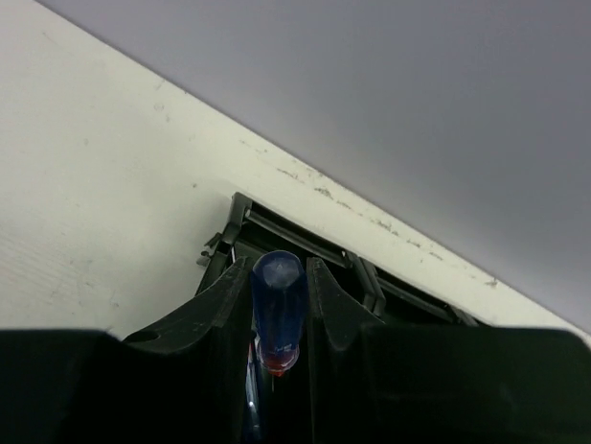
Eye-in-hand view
Q1. From the camera, how far is the spot at (418, 305)?
1. 12.7 inches 2. 2.0 inches 3. 3.7 inches 4. 6.8 inches
A1. 1

Q2. Quick one: depth of the spot at (118, 137)?
1. 11.6 inches 2. 23.0 inches 3. 16.3 inches
A2. 1

Q3. Give me the direct distance from the spot at (418, 305) to the blue-handled screwdriver seen at (278, 302).
1. 9.2 inches 2. 21.2 inches 3. 13.9 inches
A3. 1

Q4. What's the distance to the blue-handled screwdriver seen at (278, 302) from the camera position?
1. 1.3 inches 2. 0.6 inches 3. 4.9 inches 4. 2.5 inches
A4. 3

Q5. Now determine: the spot at (365, 217) or the spot at (474, 98), which is farther from the camera?
1. the spot at (365, 217) 2. the spot at (474, 98)
A5. 1

Q6. Is the spot at (218, 187) nearer the camera than the spot at (389, 17), or is it the reverse?
1. the spot at (389, 17) 2. the spot at (218, 187)
A6. 1

Q7. Given 24 inches, is the spot at (361, 141) nearer the camera than that?
1. No 2. Yes
A7. 2

